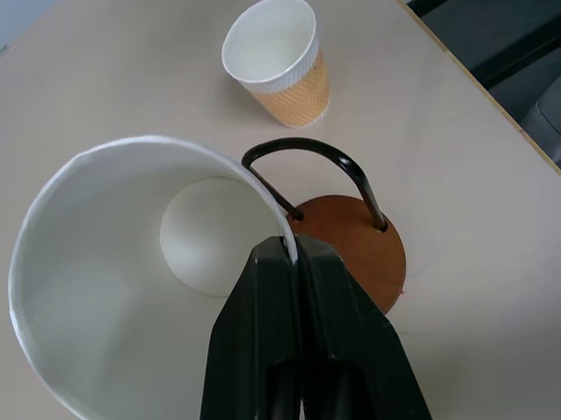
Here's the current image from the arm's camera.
Prompt: Not the length, the width: how wide is the cup located at (272,54)?
(A) 67 mm
(B) 134 mm
Response: (A)

Prompt: How much length does the cup located at (272,54) have?
(A) 138 mm
(B) 270 mm
(C) 193 mm
(D) 98 mm
Response: (D)

